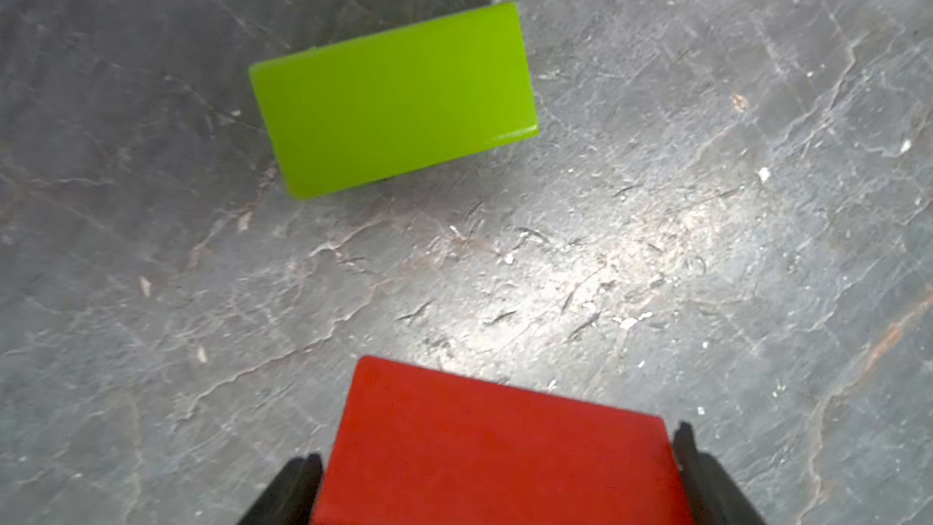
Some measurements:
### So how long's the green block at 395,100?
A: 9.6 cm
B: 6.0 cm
B

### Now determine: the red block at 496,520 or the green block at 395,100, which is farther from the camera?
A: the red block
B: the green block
B

